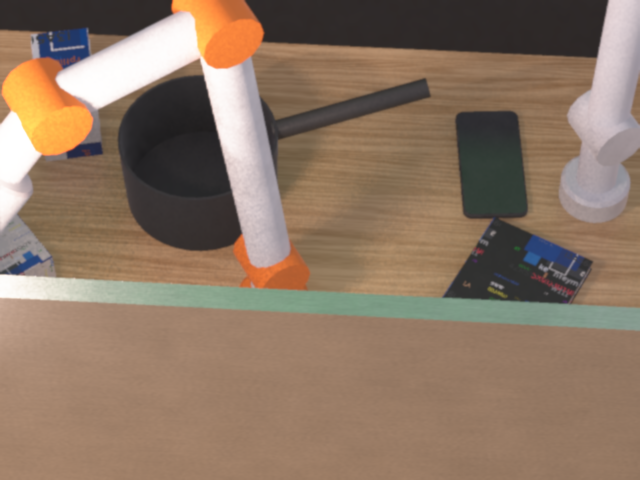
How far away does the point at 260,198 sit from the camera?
1.858m

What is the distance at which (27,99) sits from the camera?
1639 mm

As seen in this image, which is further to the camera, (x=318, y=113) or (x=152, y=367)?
(x=318, y=113)

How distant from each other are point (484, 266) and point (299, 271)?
8.79 inches

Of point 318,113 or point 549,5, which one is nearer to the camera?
point 318,113

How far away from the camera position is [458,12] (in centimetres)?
270.7

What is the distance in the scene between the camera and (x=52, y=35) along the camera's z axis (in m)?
2.188

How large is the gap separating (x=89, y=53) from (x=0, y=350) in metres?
0.710

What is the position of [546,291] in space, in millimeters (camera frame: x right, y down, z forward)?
(238, 54, 2062)

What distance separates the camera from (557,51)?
9.054 ft

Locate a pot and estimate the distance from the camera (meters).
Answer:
(194, 160), 2.179 meters

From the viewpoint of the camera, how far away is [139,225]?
2131 millimetres

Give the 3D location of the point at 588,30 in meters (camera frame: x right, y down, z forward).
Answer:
(0.372, -0.290, 2.720)

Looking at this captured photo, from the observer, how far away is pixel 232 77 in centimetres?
170.0

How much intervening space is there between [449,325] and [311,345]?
0.109 metres

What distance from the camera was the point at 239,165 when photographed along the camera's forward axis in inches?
71.34

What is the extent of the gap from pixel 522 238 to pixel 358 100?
229 mm

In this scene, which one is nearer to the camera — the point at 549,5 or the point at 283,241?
the point at 283,241
